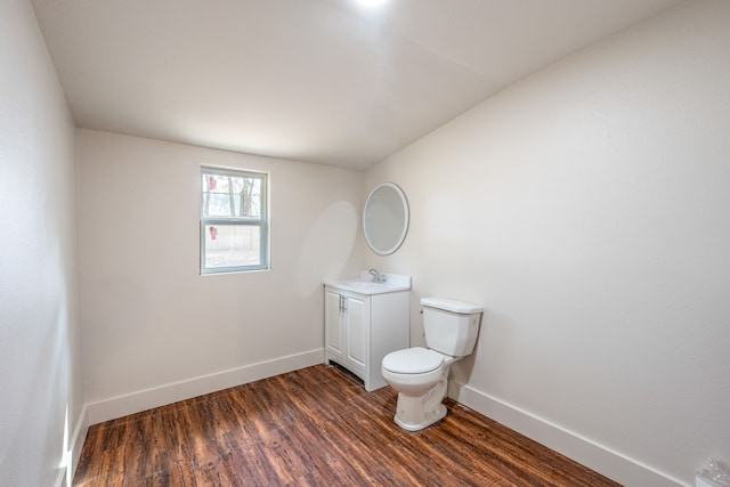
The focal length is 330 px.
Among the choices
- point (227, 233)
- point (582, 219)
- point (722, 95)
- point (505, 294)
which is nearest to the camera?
point (722, 95)

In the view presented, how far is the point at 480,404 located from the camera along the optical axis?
7.97 feet

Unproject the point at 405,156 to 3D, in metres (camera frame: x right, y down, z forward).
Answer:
(0.37, -0.80, 3.07)

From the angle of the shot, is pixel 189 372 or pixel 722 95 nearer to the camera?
pixel 722 95

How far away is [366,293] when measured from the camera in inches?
108

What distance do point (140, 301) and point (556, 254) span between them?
9.31 feet

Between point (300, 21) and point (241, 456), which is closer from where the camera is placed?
point (300, 21)

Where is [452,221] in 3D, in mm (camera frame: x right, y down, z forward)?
(690, -171, 2639)

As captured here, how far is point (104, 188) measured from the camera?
2.27 m

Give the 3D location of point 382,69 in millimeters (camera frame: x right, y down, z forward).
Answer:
(102, -1005, 1922)

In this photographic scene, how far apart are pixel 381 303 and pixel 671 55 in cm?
230

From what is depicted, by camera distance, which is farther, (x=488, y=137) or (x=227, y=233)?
(x=227, y=233)

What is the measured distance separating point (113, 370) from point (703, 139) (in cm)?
365

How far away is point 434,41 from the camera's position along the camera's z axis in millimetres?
1728

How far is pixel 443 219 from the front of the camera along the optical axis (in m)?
2.71

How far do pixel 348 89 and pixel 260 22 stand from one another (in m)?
0.70

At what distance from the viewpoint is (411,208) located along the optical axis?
9.94ft

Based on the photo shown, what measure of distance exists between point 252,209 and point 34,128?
1.75 metres

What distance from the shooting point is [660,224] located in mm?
1626

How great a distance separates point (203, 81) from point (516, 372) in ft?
8.55

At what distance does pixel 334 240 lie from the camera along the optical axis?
11.2 ft

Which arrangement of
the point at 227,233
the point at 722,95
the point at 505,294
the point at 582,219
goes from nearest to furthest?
1. the point at 722,95
2. the point at 582,219
3. the point at 505,294
4. the point at 227,233

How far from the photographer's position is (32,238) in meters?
1.21
